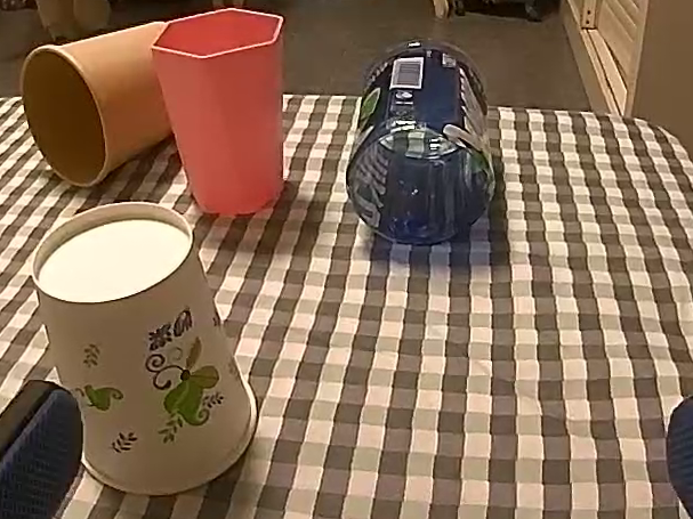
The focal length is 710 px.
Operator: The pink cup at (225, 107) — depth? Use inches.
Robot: Close to 12.8 in.
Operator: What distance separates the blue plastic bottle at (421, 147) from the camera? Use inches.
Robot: The camera is 12.1 in from the blue plastic bottle at (421, 147).
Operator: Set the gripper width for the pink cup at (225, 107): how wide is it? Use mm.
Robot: I'd say 58 mm.
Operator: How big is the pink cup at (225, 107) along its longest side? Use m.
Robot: Around 0.108 m, longest side.
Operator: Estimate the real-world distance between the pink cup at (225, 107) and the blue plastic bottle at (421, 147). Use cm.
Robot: Close to 9.5 cm.
